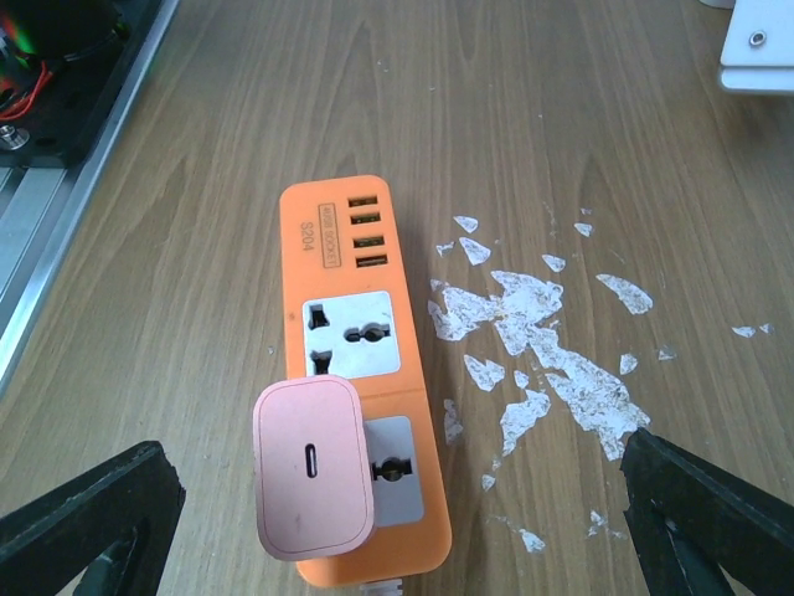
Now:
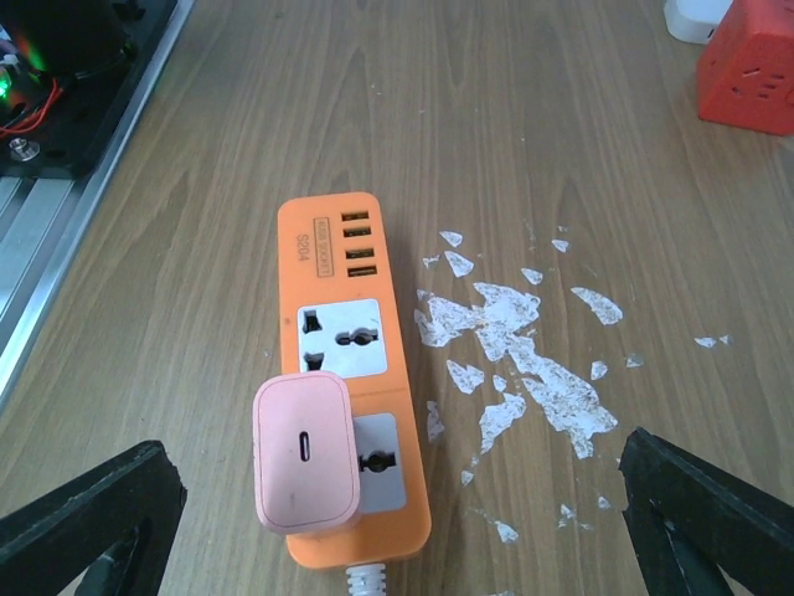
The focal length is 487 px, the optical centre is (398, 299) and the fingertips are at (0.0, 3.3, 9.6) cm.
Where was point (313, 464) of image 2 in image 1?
[321, 481]
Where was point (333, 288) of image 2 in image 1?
[340, 280]
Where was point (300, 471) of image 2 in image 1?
[307, 489]
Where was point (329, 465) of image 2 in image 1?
[338, 482]
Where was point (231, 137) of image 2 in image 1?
[230, 119]
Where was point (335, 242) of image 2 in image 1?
[342, 230]
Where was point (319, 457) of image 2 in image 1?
[327, 473]
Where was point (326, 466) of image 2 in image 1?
[336, 483]
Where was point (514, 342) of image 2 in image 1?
[536, 334]
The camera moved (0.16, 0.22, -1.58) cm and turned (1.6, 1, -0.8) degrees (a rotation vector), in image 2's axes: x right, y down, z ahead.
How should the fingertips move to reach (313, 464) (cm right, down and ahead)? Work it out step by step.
Match in image 1: (321, 481)
Lens distortion: small
Without the rotation = (321, 481) rotated by (-1.6, -1, 0.8) degrees = (309, 496)
Parallax in y = 496 - 464 = 32 px
Pixels from centre = 496 - 299 = 197 px
Depth = (focal length × move down - pixels from centre × move ahead) / parallax = (487 × 0.22 - 197 × (-1.58)) / 32 = (107.14 - (-311.26)) / 32 = 418.4 / 32 = 13.1 cm
Right of the camera = (x - centre x) × depth / focal length = (313 - 398) × 13.1 / 487 = -2.3 cm
Down from the camera = (y - centre y) × depth / focal length = (464 - 299) × 13.1 / 487 = 4.4 cm
Offset = (right, down, depth) - fingertips = (-2.3, 4.4, 13.1) - (0.0, 3.3, 9.6) = (-2.3, 1.1, 3.5) cm
Would closing now pinch that exact spot? no
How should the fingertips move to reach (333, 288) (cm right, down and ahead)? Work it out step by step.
Match in image 1: (340, 280)
Lens distortion: small
Without the rotation = (340, 280) rotated by (-1.6, -1, 0.8) degrees = (332, 293)
Parallax in y = 293 - 288 = 5 px, too small to triangulate
Depth ≈ 20.7 cm
Right of the camera = (x - centre x) × depth / focal length = (333 - 398) × 20.7 / 487 = -2.8 cm
Down from the camera = (y - centre y) × depth / focal length = (288 - 299) × 20.7 / 487 = -0.5 cm
Offset = (right, down, depth) - fingertips = (-2.8, -0.5, 20.7) - (0.0, 3.3, 9.6) = (-2.8, -3.8, 11.1) cm
Would closing now pinch that exact spot? no
